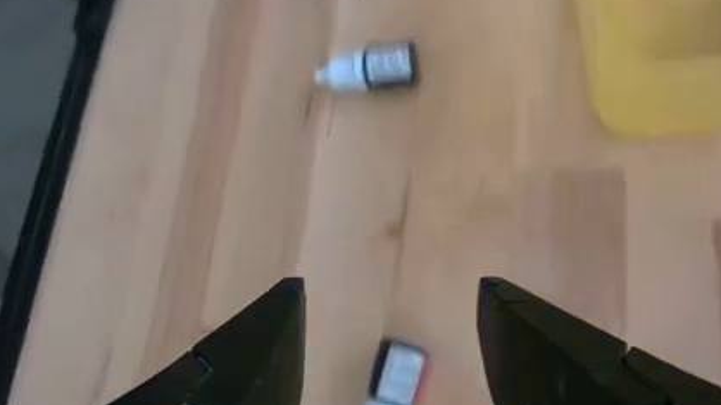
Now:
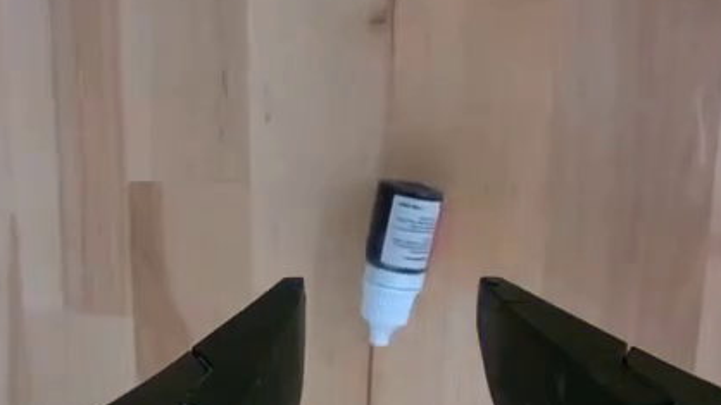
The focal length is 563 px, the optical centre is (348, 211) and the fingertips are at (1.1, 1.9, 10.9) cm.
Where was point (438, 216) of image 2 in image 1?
[422, 369]
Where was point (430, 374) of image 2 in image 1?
out of view
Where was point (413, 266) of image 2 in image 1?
[401, 401]
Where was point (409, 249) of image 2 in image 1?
[399, 388]
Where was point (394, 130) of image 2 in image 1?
[396, 303]
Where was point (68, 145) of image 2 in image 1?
[164, 296]
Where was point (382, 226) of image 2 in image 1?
[379, 370]
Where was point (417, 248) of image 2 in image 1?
[405, 388]
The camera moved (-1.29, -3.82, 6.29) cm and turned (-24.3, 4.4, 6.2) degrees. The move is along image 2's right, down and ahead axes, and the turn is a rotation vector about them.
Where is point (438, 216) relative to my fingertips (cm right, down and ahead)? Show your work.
Match in image 1: (422, 369)
Lens distortion: small
Without the rotation = (422, 369) rotated by (24.3, -4.4, -6.2) degrees = (380, 119)
Disparity in y = 119 - 216 = -97 px
Pixels from centre = 119 - 211 = -92 px
Depth = (focal length × move down - pixels from centre × move ahead) / disparity = (563 × (-3.82) - (-92) × 6.29) / (-97) = (-2150.66 - (-578.68)) / (-97) = -1571.98 / (-97) = 16.2 cm
Right of the camera = (x - centre x) × depth / focal length = (438 - 348) × 16.2 / 563 = 2.6 cm
Down from the camera = (y - centre y) × depth / focal length = (216 - 211) × 16.2 / 563 = 0.1 cm
Offset = (right, down, depth) - fingertips = (2.6, 0.1, 16.2) - (1.1, 1.9, 10.9) = (1.5, -1.8, 5.3) cm
Would the fingertips close on that exact spot? no
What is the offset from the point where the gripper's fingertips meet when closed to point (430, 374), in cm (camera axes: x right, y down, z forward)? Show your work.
Match in image 1: out of view, so can't triangulate
Depth by eye ≈ 17.5 cm
Right of the camera = (x - centre x) × depth / focal length = (430 - 348) × 17.5 / 563 = 2.5 cm
Down from the camera = (y - centre y) × depth / focal length = (374 - 211) × 17.5 / 563 = 5.1 cm
Offset = (right, down, depth) - fingertips = (2.5, 5.1, 17.5) - (1.1, 1.9, 10.9) = (1.4, 3.2, 6.6) cm
Would the fingertips close on that exact spot? no
